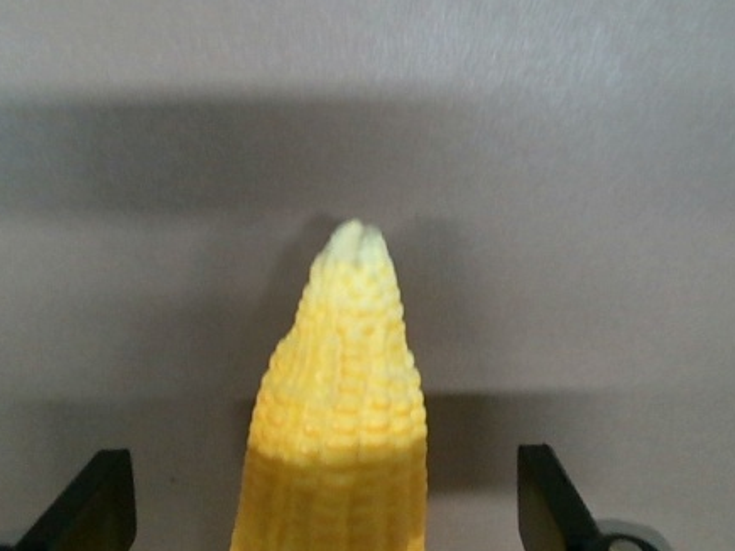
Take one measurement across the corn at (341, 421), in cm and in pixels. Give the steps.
True span ≈ 3.8 cm
Opposite edges: (252, 419), (424, 424)
Span in pixels = √((424 - 252)² + (424 - 419)²) = 172 px
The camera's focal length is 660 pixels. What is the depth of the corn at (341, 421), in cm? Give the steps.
Depth = focal length × true span / span in pixels = 660 × 3.8 / 172 = 14.6 cm
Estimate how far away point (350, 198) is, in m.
0.162
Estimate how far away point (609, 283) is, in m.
0.166
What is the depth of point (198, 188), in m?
0.162
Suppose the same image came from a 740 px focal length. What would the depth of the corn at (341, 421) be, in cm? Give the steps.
Depth = focal length × true span / span in pixels = 740 × 3.8 / 172 = 16.3 cm
